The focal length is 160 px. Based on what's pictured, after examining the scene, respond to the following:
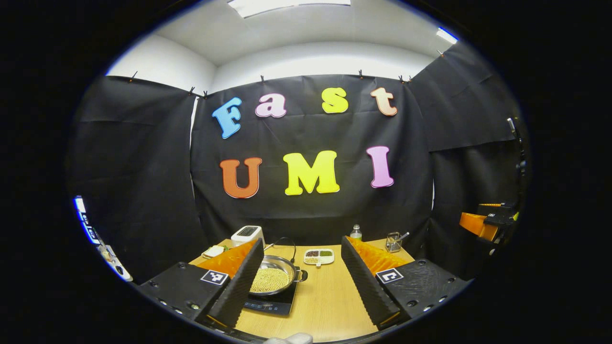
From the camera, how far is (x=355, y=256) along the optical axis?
10.2cm

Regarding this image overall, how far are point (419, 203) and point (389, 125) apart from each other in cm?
69.3

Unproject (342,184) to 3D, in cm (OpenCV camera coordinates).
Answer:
(25.0, 7.9, 97.0)

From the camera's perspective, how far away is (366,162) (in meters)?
0.95

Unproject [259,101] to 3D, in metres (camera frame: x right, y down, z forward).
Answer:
(-0.335, -0.626, 1.003)

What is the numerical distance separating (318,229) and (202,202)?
0.92m

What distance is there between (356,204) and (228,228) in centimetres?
94.2

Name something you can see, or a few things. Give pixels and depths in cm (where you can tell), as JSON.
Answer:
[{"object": "pot", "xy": [270, 278], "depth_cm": 46.5}, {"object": "white toaster", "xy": [247, 234], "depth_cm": 72.0}, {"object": "sandwich", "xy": [213, 252], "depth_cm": 63.8}, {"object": "table", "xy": [325, 306]}, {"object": "induction cooktop", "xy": [272, 304]}, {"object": "snack tray", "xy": [319, 256], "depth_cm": 69.8}]

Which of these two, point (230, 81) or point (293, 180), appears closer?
point (293, 180)

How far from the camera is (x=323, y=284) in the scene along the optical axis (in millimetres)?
475

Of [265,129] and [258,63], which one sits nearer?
[265,129]

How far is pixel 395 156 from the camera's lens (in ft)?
3.05

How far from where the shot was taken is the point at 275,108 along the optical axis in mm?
999

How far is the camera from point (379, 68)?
947mm

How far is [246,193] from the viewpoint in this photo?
3.294 ft

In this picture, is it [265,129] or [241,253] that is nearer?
[241,253]

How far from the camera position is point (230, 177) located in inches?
39.75

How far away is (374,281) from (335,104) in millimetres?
1125
